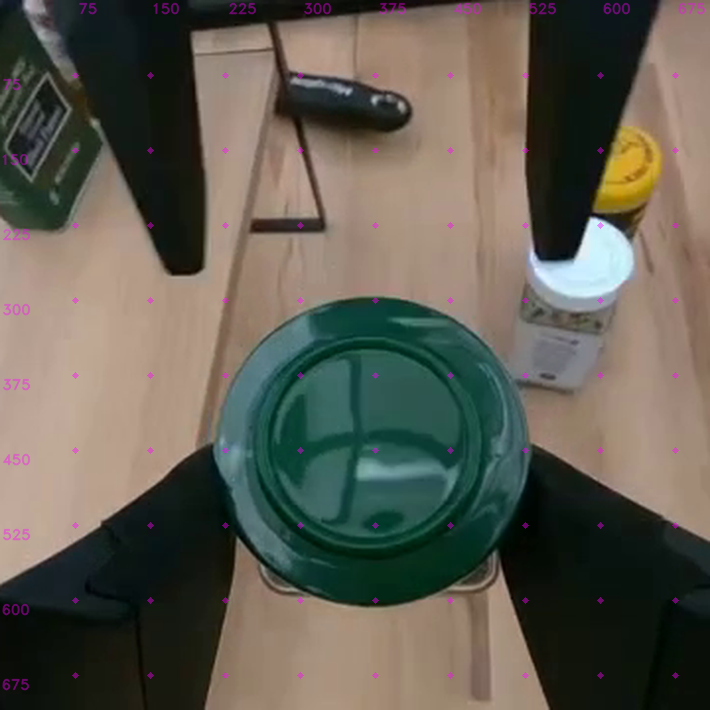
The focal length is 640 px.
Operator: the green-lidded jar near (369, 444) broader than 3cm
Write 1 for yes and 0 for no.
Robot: 1
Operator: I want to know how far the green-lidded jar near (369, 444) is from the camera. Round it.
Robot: 9cm
